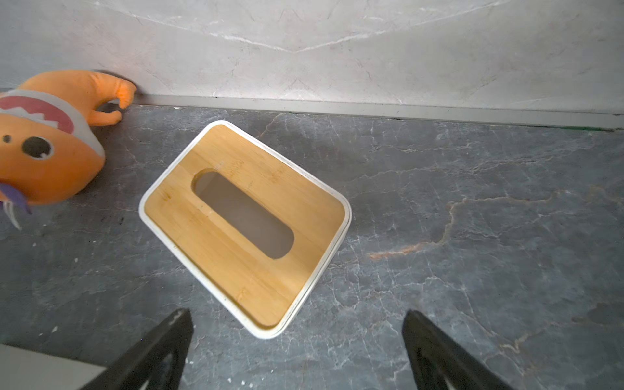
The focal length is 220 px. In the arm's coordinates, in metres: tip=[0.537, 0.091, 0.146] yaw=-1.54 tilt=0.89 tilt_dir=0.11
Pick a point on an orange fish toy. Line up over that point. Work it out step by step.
Orange fish toy: at (50, 148)
Going straight down, the gripper lands at: (315, 309)
Offset right in the picture ≈ -0.288 m
Offset up in the picture ≈ 0.151 m
Picture right, in the arm's axes = (cos(yaw), sin(yaw)) = (cos(-1.54), sin(-1.54)) = (0.031, -1.000)
Picture up, in the arm's axes = (-sin(yaw), cos(yaw)) = (1.000, 0.031)
Move = offset right × picture right + offset up × picture up = -0.288 × (0.031, -1.000) + 0.151 × (1.000, 0.031) = (0.142, 0.293) m
Goal = tip + move = (0.537, 0.091) + (0.142, 0.293) = (0.679, 0.384) m
Length of the move = √(0.142² + 0.293²) = 0.326 m
Lined up before the move (within 0.02 m)? 0.326 ≥ 0.02, so no
